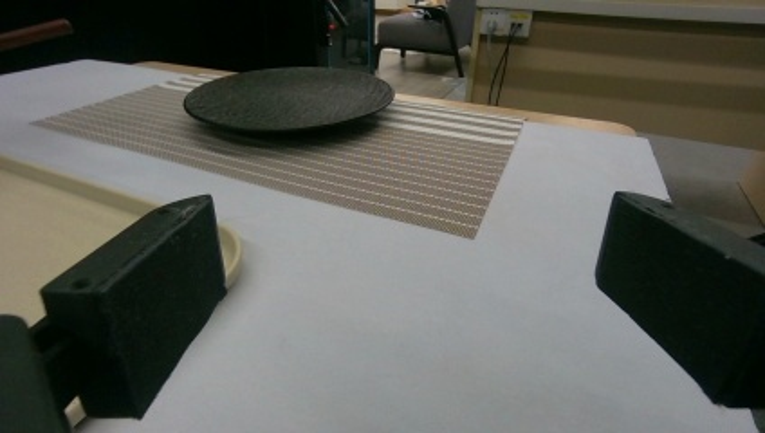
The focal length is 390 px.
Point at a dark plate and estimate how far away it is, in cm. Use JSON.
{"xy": [282, 100], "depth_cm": 42.2}
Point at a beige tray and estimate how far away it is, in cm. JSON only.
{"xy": [62, 213], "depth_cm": 25.0}
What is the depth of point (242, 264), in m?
0.218
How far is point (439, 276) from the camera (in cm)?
20.9
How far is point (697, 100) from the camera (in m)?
1.301
